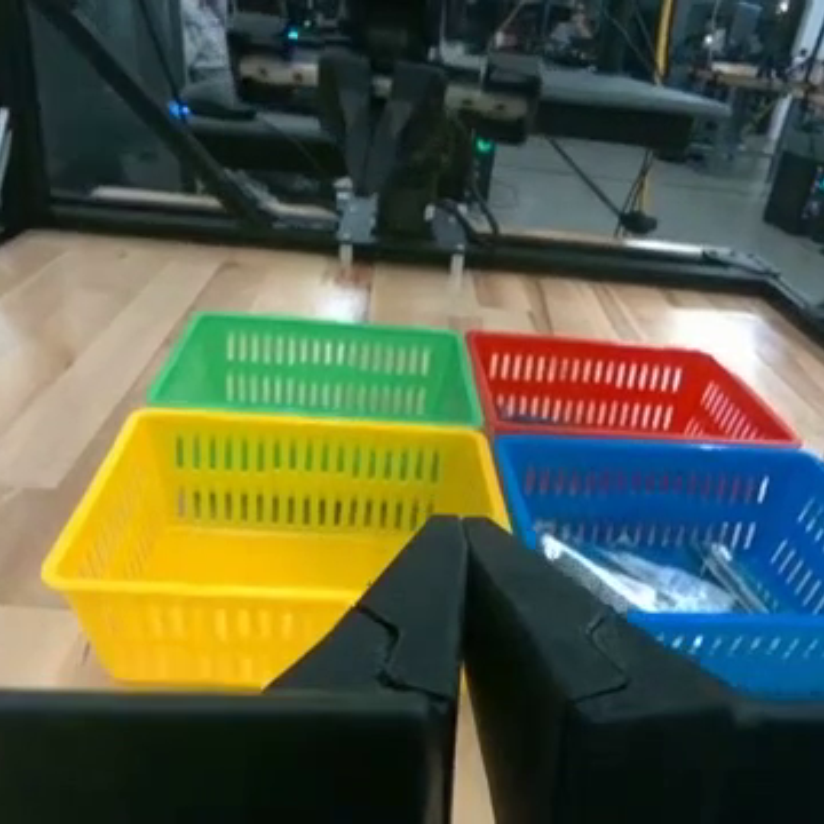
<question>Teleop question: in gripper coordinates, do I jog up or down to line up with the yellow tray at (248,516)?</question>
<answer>down</answer>
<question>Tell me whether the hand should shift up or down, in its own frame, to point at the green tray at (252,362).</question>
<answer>down</answer>
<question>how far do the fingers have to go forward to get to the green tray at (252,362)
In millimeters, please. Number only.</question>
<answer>316</answer>
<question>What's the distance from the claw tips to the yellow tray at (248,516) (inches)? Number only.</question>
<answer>9.6</answer>
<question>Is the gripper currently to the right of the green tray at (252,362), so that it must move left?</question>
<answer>Yes.</answer>
